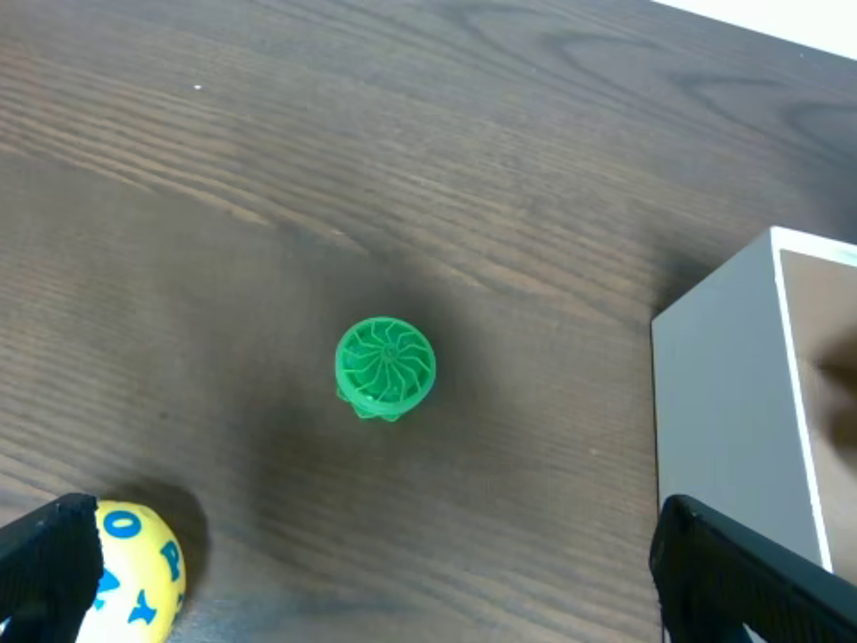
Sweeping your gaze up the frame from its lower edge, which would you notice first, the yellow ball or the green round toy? the yellow ball
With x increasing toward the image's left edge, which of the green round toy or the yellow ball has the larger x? the yellow ball
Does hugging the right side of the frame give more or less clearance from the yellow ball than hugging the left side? more
